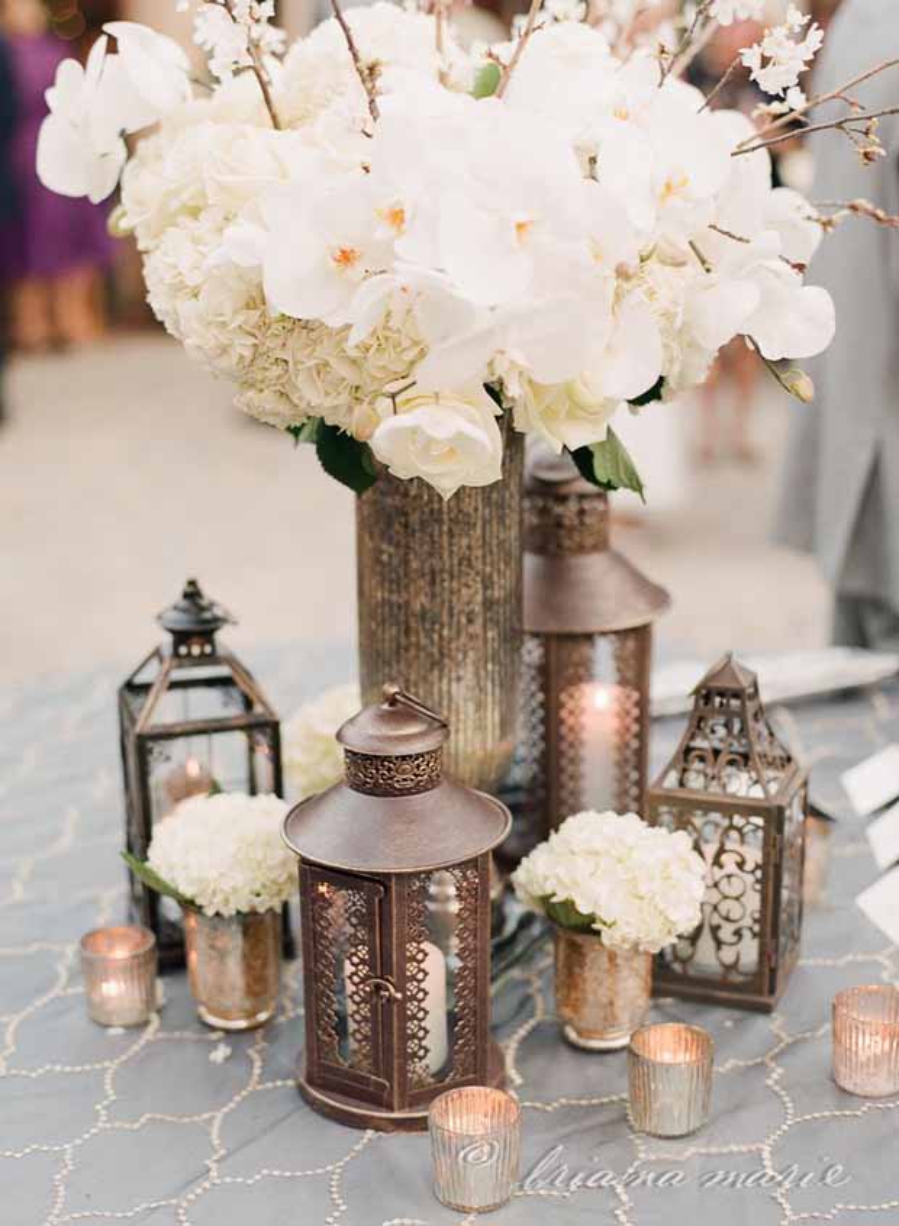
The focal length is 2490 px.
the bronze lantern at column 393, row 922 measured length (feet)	0.8
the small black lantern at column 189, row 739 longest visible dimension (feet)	0.8
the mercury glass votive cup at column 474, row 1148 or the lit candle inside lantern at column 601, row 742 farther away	lit candle inside lantern
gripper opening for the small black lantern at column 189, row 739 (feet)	0.3
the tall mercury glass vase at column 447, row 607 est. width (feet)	0.3
